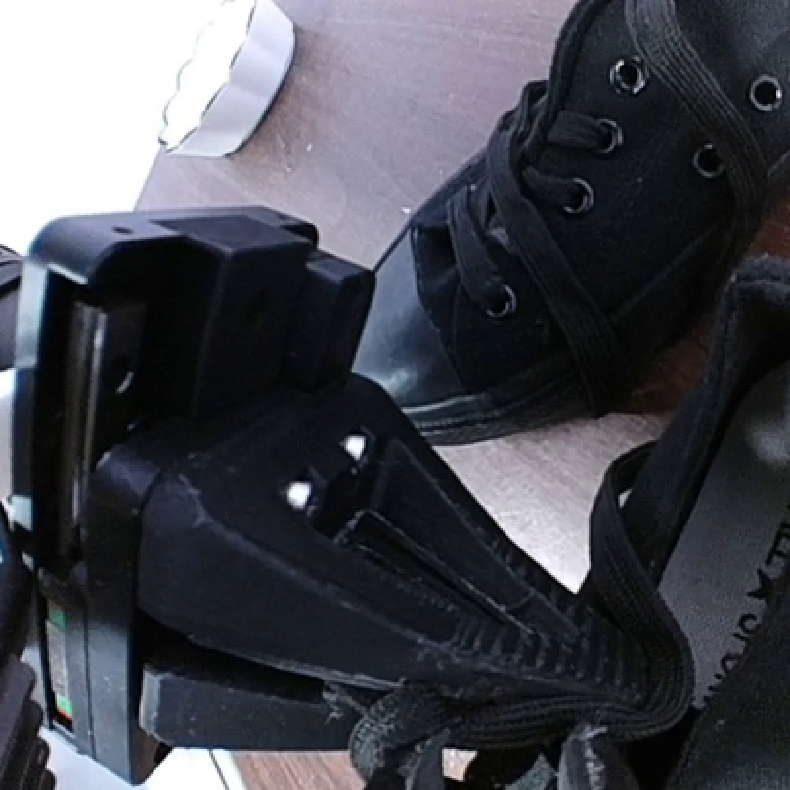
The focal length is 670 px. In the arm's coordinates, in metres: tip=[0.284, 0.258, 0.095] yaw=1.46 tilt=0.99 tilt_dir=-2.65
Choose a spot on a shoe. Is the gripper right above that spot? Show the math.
Shoe: at (728, 57)
Spot straight below the gripper: (499, 745)
Offset right in the picture ≈ 0.048 m
Offset up in the picture ≈ 0.128 m
Picture right, in the arm's axes = (cos(yaw), sin(yaw)) = (cos(1.46), sin(1.46)) = (0.111, 0.994)
Picture up, in the arm's axes = (-sin(yaw), cos(yaw)) = (-0.994, 0.111)
Move = offset right × picture right + offset up × picture up = 0.048 × (0.111, 0.994) + 0.128 × (-0.994, 0.111) = (-0.122, 0.062) m
New position = tip + move = (0.284, 0.258) + (-0.122, 0.062) = (0.162, 0.320) m
Distance to move = √((-0.122)² + 0.062²) = 0.137 m
Lined up (within 0.02 m)? 0.137 ≥ 0.02, so no
